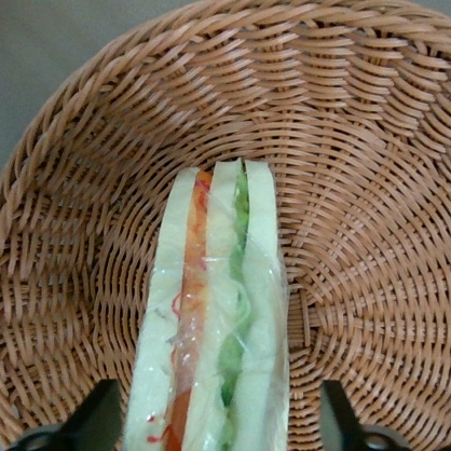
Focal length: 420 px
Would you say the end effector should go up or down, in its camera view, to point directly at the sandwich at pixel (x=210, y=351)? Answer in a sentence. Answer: The gripper should go up.
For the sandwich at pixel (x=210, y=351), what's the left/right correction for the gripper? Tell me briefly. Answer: From here, 0.1 in to the left.
